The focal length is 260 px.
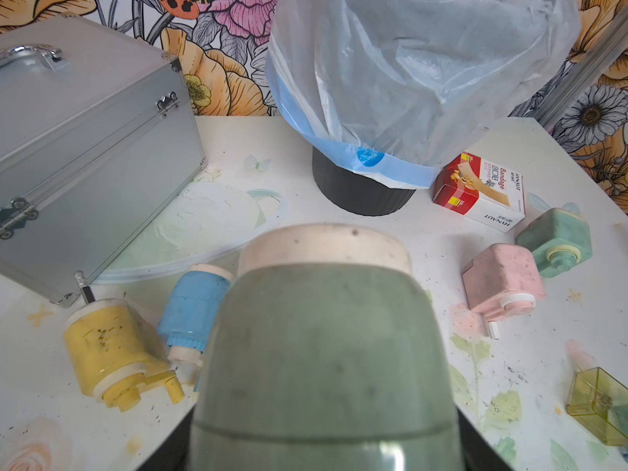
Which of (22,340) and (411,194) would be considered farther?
(411,194)

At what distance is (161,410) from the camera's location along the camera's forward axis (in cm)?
27.2

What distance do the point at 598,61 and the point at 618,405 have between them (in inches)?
25.93

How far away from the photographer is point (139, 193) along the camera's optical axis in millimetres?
341

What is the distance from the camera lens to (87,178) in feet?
0.898

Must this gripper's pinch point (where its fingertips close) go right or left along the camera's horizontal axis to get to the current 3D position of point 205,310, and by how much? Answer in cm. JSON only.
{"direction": "left", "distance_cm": 10.1}

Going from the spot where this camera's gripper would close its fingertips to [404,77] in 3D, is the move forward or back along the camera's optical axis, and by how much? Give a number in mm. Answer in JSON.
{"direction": "forward", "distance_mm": 129}

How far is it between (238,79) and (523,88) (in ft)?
1.425

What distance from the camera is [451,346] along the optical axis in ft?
1.089

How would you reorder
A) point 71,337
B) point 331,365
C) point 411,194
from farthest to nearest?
point 411,194, point 71,337, point 331,365

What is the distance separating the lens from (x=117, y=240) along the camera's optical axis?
0.338m

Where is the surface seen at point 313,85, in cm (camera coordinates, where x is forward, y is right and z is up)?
(29.0, 0.0, 15.6)

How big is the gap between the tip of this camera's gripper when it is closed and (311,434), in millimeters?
56

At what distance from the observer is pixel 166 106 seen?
324 millimetres

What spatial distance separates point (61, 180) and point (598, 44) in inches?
37.62

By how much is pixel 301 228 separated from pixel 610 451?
18.38 inches

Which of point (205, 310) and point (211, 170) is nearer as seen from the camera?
point (205, 310)

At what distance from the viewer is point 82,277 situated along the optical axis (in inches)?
10.43

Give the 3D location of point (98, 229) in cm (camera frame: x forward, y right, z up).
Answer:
(30.9, -24.0, 0.6)

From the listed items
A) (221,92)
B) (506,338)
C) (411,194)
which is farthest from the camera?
(221,92)

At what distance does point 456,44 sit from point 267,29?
13.23 inches

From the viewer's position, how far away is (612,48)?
52.0 centimetres

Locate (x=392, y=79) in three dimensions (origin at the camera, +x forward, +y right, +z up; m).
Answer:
(0.229, 0.071, 0.130)

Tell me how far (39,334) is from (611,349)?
2.310 feet

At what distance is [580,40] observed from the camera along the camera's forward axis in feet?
1.724

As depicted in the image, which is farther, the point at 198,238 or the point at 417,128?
the point at 198,238

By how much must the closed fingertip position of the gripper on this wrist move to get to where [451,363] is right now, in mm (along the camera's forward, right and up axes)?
(225, 166, -100)
